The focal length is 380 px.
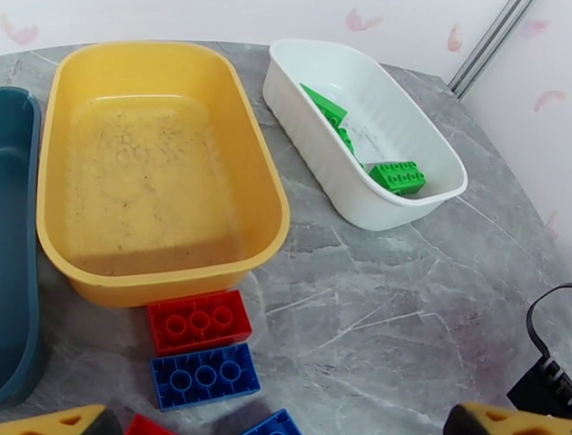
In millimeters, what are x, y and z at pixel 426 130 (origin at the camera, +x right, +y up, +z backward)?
(162, 103, -413)

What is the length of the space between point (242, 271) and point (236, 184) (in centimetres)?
11.3

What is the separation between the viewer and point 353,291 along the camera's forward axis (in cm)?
31.6

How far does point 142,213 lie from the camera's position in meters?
0.28

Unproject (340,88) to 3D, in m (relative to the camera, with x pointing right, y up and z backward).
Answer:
(0.073, 0.172, -0.485)

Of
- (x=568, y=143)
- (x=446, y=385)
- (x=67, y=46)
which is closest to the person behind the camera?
(x=446, y=385)

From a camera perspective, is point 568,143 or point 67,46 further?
point 568,143

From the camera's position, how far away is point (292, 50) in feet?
1.36

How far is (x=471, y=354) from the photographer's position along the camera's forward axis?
323 mm

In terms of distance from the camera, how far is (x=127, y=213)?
278 millimetres

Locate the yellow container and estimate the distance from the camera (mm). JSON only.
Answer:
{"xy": [151, 177], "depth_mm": 305}

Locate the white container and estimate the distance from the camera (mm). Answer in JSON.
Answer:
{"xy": [378, 123], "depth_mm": 468}

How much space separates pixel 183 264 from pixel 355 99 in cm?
33.0

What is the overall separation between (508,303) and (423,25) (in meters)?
0.47

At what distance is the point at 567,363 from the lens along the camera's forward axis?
1.212 ft

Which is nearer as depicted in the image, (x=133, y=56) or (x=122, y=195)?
(x=122, y=195)

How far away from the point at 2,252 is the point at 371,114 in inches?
17.17

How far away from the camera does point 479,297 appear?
371 mm

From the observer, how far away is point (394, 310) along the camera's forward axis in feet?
1.05
